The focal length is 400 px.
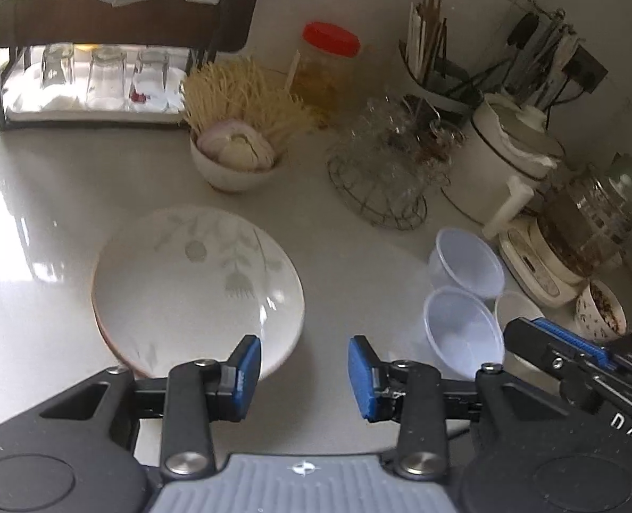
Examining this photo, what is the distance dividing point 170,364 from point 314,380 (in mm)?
135

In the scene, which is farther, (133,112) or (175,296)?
(133,112)

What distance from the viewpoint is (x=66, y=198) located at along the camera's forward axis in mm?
380

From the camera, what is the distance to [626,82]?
31.54 inches

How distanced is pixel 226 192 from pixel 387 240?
220mm

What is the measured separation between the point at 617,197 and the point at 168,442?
27.38 inches

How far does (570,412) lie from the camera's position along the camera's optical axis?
0.072 metres

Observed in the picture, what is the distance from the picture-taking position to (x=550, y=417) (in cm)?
7.6

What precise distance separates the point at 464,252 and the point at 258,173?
31.2 centimetres

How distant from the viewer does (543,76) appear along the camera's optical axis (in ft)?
2.060

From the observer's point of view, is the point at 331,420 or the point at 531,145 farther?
the point at 531,145

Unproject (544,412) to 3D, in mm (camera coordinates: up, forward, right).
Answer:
(-37, 78, 54)

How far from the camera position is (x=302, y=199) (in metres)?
0.526

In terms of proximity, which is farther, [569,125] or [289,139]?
[569,125]

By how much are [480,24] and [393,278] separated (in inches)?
20.83

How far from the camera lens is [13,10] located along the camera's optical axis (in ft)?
1.068

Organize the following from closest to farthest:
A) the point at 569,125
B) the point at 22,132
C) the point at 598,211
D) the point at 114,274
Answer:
the point at 114,274
the point at 22,132
the point at 598,211
the point at 569,125

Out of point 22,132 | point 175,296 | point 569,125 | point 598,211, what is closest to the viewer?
point 175,296

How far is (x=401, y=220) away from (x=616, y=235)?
0.370 meters

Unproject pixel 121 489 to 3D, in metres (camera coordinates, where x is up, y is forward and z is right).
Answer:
(-0.036, 0.049, -0.030)

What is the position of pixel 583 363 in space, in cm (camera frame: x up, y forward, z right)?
(-4.6, 14.1, 11.6)

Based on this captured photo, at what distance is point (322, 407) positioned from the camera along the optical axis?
355mm

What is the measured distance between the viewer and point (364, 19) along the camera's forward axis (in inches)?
22.99
